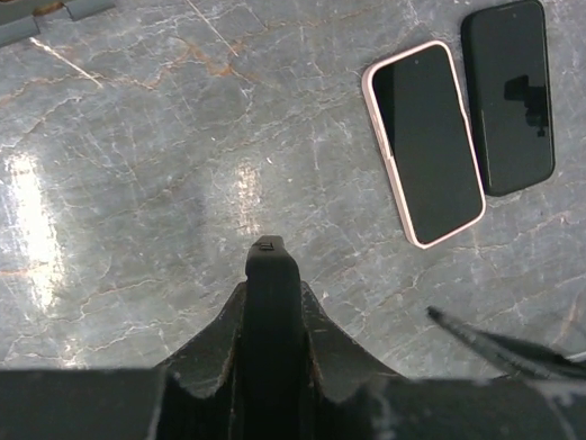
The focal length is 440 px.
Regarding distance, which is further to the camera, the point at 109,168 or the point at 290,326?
the point at 109,168

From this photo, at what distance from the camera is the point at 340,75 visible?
0.324m

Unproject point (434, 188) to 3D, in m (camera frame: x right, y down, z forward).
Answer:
(0.113, -0.025, 0.357)

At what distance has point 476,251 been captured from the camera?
39.7cm

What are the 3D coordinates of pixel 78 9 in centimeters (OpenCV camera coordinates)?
(-12.0, -11.7, 24.3)

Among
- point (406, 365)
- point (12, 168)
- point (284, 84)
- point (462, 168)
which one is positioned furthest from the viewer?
point (406, 365)

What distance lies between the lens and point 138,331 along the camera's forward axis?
302mm

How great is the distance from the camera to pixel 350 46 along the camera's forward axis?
0.323 metres

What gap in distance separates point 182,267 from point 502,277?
11.58 inches

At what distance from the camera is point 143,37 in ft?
0.898

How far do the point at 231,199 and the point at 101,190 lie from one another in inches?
3.35

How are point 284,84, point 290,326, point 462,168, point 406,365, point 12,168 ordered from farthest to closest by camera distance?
point 406,365
point 462,168
point 284,84
point 12,168
point 290,326

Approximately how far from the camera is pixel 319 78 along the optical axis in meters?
0.319

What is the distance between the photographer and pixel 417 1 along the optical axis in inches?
13.24

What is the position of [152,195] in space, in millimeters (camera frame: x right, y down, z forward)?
(-94, -16, 291)

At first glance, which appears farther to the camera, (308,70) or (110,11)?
(308,70)

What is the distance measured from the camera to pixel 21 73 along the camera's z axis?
253 millimetres

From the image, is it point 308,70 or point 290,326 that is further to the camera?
point 308,70

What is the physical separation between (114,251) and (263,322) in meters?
0.224

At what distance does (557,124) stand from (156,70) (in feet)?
1.145

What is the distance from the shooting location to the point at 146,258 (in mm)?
296

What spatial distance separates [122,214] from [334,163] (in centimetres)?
15.6

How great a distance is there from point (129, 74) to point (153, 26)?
33 mm
